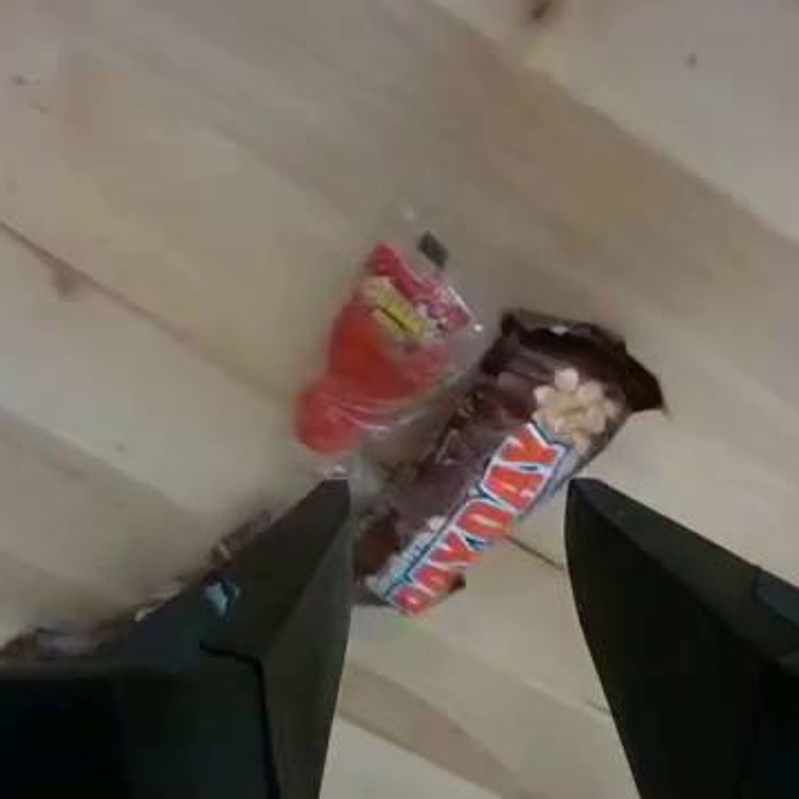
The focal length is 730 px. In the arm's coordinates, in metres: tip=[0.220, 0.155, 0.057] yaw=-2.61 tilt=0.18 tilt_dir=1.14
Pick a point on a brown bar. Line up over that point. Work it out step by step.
Brown bar: pixel (484, 493)
Going straight down, the gripper lands at: (491, 397)
Error right in the image ≈ -0.001 m
Error up in the image ≈ -0.021 m
Image right, in the arm's axes = (cos(yaw), sin(yaw)) = (cos(-2.61), sin(-2.61)) = (-0.862, -0.507)
Image up, in the arm's axes = (-sin(yaw), cos(yaw)) = (0.507, -0.862)
Move = error right × image right + error up × image up = -0.001 × (-0.862, -0.507) + (-0.021) × (0.507, -0.862) = (-0.010, 0.019) m
Target = tip + move = (0.220, 0.155) + (-0.010, 0.019) = (0.210, 0.174) m
Distance to move = √((-0.010)² + 0.019²) = 0.021 m
Already lined up (within 0.02 m)? 0.021 ≥ 0.02, so no
